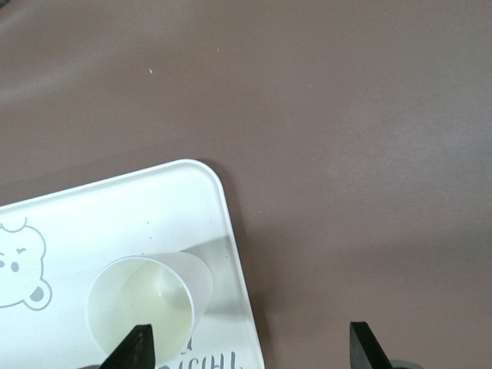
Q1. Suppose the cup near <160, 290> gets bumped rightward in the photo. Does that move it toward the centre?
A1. yes

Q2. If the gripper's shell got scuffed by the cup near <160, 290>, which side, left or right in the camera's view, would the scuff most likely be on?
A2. left

